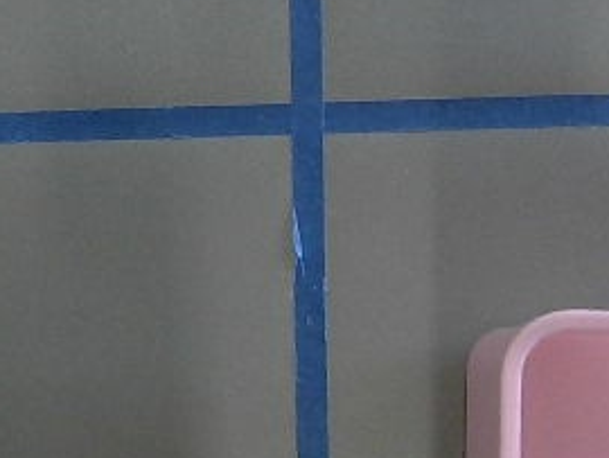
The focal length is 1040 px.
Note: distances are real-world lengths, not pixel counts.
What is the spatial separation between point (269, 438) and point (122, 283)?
0.224 feet

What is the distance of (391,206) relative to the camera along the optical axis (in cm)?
33.3

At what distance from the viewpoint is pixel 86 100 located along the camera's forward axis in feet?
1.091

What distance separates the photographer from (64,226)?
1.087ft

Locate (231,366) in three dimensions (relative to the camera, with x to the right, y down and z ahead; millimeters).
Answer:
(-23, 44, 331)

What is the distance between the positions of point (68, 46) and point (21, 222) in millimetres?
59

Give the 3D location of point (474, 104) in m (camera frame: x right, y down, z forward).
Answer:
(0.053, -0.039, 0.334)

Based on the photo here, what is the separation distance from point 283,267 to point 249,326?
2.2 centimetres

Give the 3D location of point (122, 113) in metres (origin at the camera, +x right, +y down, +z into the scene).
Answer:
(-0.058, -0.037, 0.333)

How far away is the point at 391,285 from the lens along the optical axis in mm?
332

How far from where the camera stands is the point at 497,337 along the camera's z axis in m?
0.306

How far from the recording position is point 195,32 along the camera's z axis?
13.13 inches

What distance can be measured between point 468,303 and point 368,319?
31mm

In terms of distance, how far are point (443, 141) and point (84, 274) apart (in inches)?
4.79

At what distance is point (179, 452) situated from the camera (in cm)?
32.9

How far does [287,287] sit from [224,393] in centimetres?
3.9

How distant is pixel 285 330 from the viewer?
0.331 metres

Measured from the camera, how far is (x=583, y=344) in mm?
328
